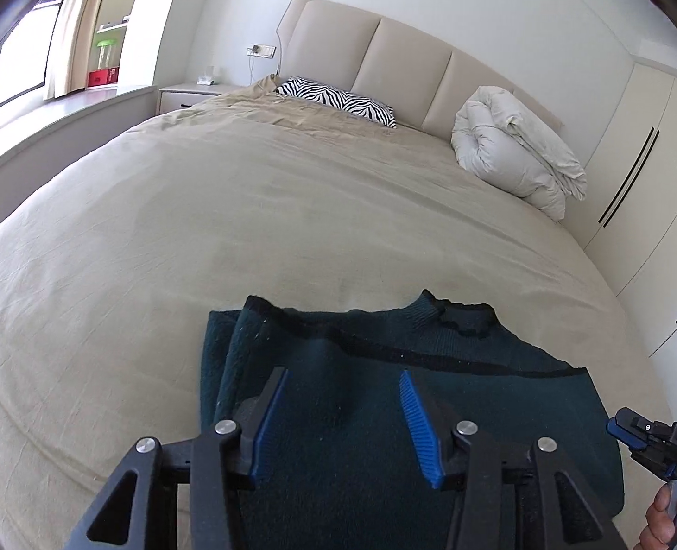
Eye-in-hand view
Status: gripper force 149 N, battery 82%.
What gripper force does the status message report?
The reported gripper force is 149 N.
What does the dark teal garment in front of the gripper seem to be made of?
Knitted fabric
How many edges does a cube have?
Twelve edges
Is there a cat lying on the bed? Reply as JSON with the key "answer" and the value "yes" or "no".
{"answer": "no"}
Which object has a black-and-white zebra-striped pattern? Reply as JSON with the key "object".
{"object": "pillow"}
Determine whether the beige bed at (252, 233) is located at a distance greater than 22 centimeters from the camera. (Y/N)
Y
